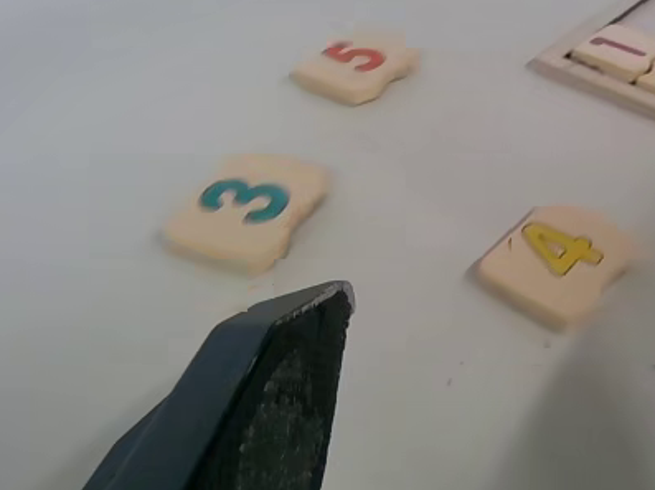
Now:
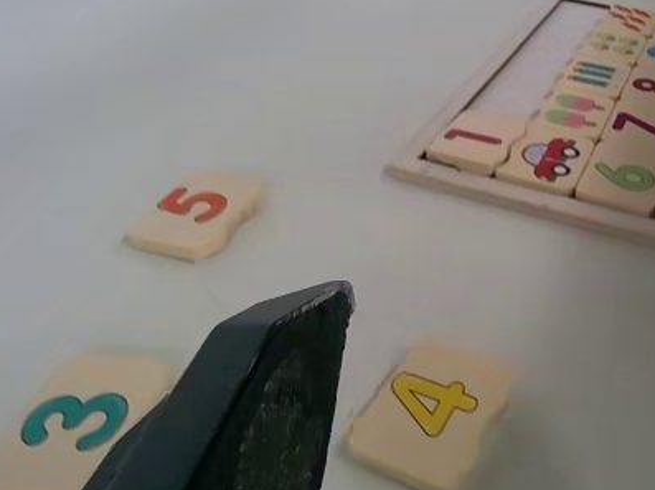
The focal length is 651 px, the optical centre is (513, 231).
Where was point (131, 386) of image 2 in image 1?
[293, 182]
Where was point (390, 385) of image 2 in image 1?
[521, 229]
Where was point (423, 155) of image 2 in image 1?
[567, 55]
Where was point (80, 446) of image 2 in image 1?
[247, 218]
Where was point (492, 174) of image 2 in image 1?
[633, 81]
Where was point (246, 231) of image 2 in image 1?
[399, 87]
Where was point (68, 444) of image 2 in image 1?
[236, 217]
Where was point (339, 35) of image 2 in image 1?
out of view
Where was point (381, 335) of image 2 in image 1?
[516, 191]
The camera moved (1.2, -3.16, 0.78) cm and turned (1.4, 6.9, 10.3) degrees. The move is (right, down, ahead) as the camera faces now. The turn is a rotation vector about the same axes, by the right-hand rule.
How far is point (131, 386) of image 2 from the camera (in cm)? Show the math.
Match in image 1: (293, 182)
Lens distortion: too large to triangulate
Depth ≈ 14.7 cm
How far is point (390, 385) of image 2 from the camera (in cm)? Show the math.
Match in image 1: (521, 229)
Lens distortion: small
Corrected for the turn = (521, 229) rotated by (-1.4, -6.9, -10.3) degrees = (444, 251)
Parallax in y = 251 − 385 = -134 px
Pixels from centre = 251 − 231 = 20 px
Depth = (focal length × move down − pixels from centre × move ahead) ÷ parallax = (651 × (-3.16) − 20 × 0.78) ÷ (-134) = (-2057.16 − 15.6) ÷ (-134) = -2072.76 ÷ (-134) = 15.5 cm
